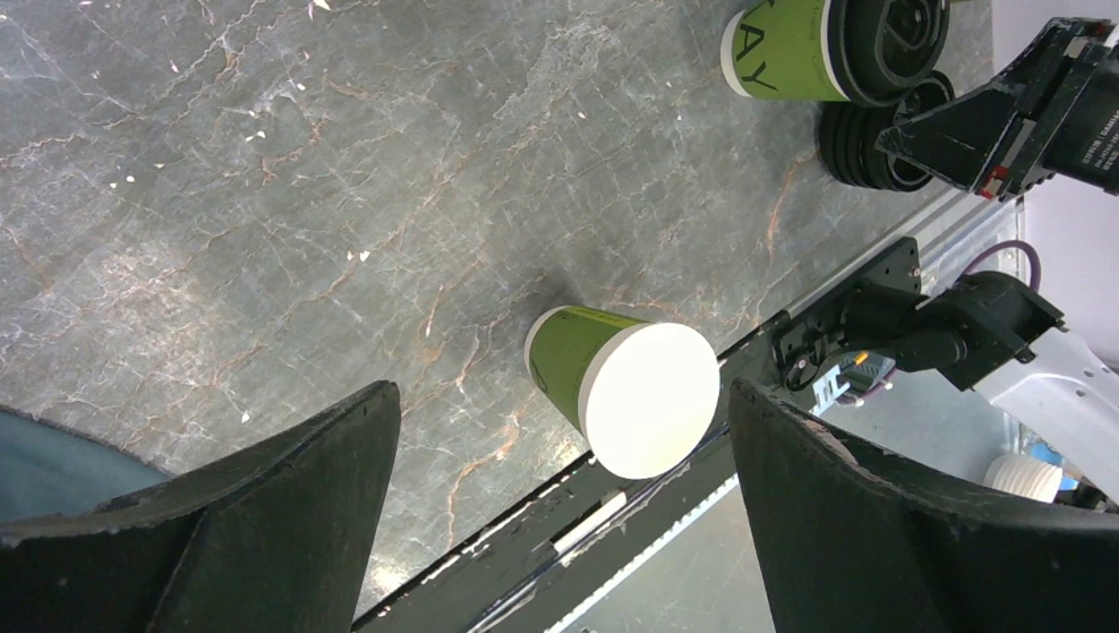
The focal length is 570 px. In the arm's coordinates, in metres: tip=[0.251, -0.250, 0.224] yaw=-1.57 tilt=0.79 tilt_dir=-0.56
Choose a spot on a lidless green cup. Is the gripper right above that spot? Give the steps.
Lidless green cup: pixel (623, 369)
Where the gripper would land: (390, 276)
Offset right in the picture ≈ 0.092 m
Offset up in the picture ≈ -0.042 m
Picture right, in the arm's axes = (cos(yaw), sin(yaw)) = (cos(-1.57), sin(-1.57)) = (0.001, -1.000)
Picture up, in the arm's axes = (-sin(yaw), cos(yaw)) = (1.000, 0.001)
Move = offset right × picture right + offset up × picture up = 0.092 × (0.001, -1.000) + (-0.042) × (1.000, 0.001) = (-0.042, -0.092) m
New position = tip + move = (0.251, -0.250) + (-0.042, -0.092) = (0.209, -0.342) m
Length of the move = √((-0.042)² + (-0.092)²) = 0.101 m
Lined up (within 0.02 m)? 0.101 ≥ 0.02, so no
